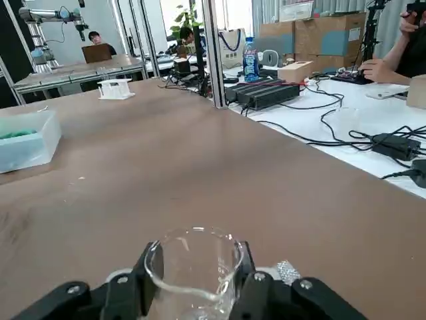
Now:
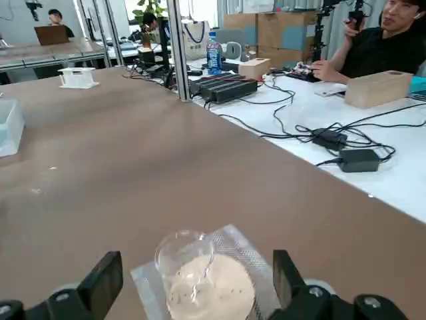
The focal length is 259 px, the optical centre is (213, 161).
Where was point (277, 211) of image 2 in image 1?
[337, 236]
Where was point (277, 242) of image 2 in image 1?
[342, 279]
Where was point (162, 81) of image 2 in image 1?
[197, 89]
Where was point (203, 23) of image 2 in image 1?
[239, 30]
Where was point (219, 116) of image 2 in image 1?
[258, 122]
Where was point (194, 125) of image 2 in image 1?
[231, 133]
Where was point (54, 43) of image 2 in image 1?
[98, 61]
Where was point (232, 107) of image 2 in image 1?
[272, 112]
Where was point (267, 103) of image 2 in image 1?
[312, 108]
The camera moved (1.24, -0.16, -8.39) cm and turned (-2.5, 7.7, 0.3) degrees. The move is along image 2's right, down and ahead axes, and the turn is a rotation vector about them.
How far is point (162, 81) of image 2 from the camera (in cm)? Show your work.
Same point in image 1: (197, 89)
Lens distortion: small
With the camera's turn undone = (197, 89) rotated by (2.5, -7.7, -0.3) degrees = (161, 75)
Parallax in y = 75 - 81 = -6 px, too small to triangulate
Depth ≈ 150.1 cm
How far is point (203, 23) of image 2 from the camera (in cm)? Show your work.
Same point in image 1: (239, 30)
Lens distortion: small
With the camera's turn undone = (239, 30) rotated by (2.5, -7.7, -0.3) degrees = (204, 16)
Parallax in y = 16 - 23 = -7 px, too small to triangulate
Depth ≈ 198.7 cm
